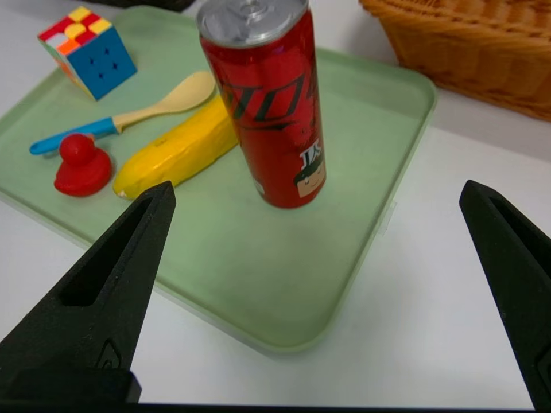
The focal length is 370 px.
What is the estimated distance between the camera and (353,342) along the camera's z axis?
0.778ft

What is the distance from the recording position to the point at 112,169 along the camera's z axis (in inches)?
13.26

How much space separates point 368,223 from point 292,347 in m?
0.105

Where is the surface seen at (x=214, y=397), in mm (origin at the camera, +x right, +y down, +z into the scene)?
(-38, 120, 232)

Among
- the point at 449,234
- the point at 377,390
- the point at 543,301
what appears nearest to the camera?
the point at 543,301

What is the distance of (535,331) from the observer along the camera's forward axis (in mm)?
78

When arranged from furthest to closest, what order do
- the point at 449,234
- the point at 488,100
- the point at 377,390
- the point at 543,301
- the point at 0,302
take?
the point at 488,100, the point at 0,302, the point at 449,234, the point at 377,390, the point at 543,301

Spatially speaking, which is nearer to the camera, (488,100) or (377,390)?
(377,390)

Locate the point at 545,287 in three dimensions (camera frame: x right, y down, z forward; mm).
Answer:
(56, 17, 75)

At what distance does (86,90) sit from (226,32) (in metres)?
0.273

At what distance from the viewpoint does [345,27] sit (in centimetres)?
39.7

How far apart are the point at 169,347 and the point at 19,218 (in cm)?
18.7

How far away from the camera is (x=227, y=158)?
32.7 cm

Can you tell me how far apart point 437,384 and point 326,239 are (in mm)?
116

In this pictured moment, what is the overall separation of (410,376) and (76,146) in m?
0.296

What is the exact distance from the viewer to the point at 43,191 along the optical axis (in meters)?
0.336

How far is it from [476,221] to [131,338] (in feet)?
0.320

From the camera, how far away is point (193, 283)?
27.3 cm

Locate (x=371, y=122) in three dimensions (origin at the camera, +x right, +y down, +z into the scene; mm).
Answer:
(84, -74, 325)

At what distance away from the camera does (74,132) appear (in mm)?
342

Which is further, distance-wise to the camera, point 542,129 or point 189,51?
point 189,51

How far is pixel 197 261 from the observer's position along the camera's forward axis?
28.1 cm
